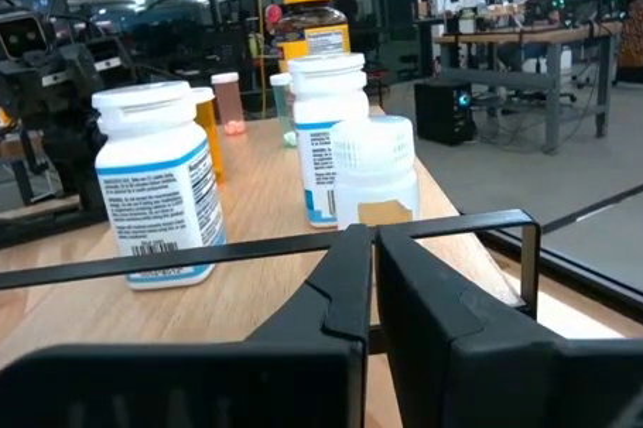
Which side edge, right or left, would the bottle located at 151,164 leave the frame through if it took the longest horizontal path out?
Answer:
right
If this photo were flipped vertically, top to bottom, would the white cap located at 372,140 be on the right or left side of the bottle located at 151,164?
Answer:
right
